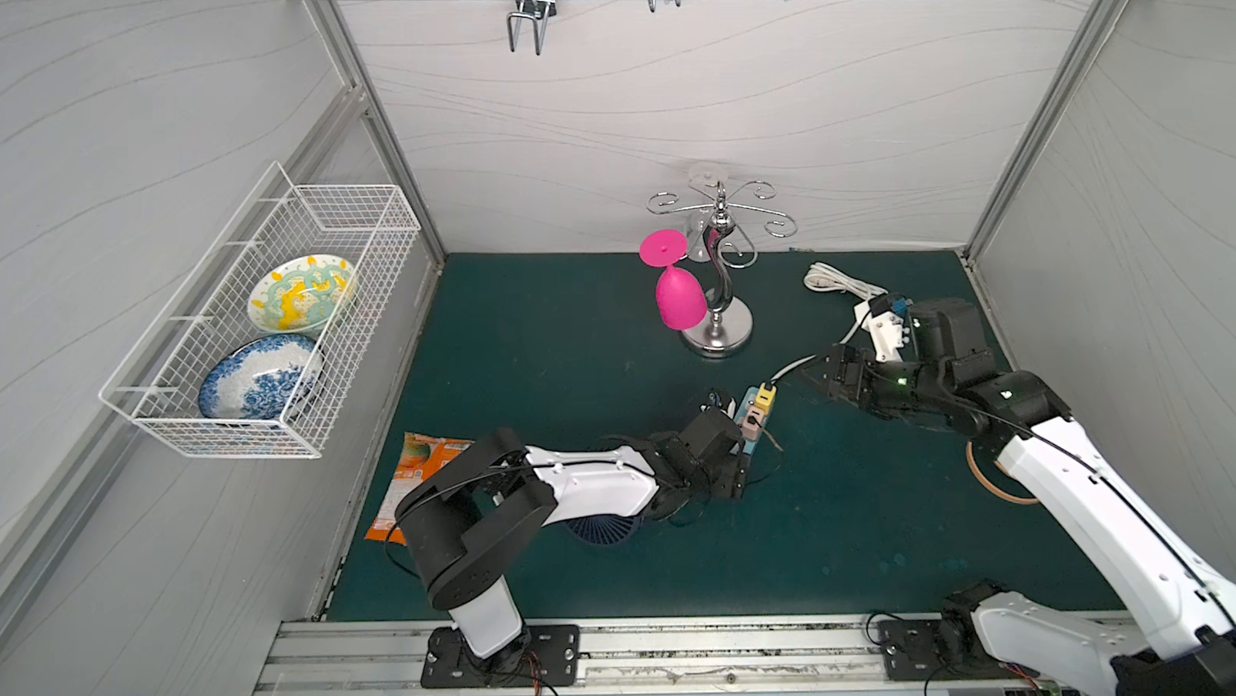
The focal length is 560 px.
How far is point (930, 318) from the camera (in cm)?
58.9
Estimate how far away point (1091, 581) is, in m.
0.47
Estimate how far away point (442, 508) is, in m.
0.48
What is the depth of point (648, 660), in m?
0.76
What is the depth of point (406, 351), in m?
1.13
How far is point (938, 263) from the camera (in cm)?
122.9
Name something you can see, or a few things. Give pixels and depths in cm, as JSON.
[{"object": "chrome glass holder stand", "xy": [719, 240], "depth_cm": 93.5}, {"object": "blue white patterned plate", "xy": [256, 380], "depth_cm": 63.7}, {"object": "pink plastic wine glass", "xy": [680, 300], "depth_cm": 93.3}, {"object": "yellow green patterned plate", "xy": [295, 294], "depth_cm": 71.2}]
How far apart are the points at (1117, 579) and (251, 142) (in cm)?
104.9
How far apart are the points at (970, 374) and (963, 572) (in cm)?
43.7
